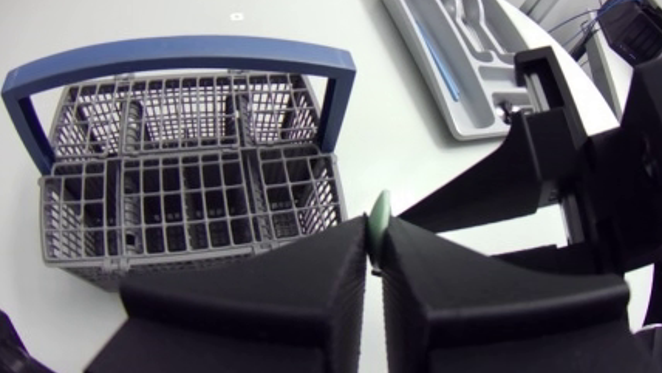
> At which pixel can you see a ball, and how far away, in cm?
I'd need a view that shows the ball, and this one doesn't.
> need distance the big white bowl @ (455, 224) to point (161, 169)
I can't spot any big white bowl.
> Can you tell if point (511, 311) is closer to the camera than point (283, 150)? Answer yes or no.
yes
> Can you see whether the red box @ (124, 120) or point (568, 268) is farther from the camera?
I don't see the red box anywhere in the frame.
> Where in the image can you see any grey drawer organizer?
(446, 44)
